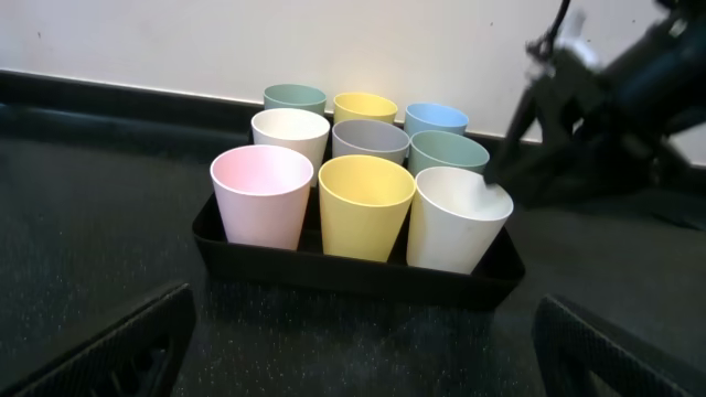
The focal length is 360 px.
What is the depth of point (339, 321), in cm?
27.2
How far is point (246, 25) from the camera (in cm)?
46.7
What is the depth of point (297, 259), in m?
0.270
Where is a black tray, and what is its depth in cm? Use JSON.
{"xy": [302, 268], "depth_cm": 27.7}
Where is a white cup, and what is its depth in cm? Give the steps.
Position in the image: (449, 231)
Endpoints: (411, 213), (501, 227)
Size in pixels = √((501 − 411)² + (227 − 213)²) = 91 px
Actual size ≈ 6.6 cm
Distance = focal length × actual size ÷ size in pixels = 360 × 6.6 ÷ 91 = 26.1 cm
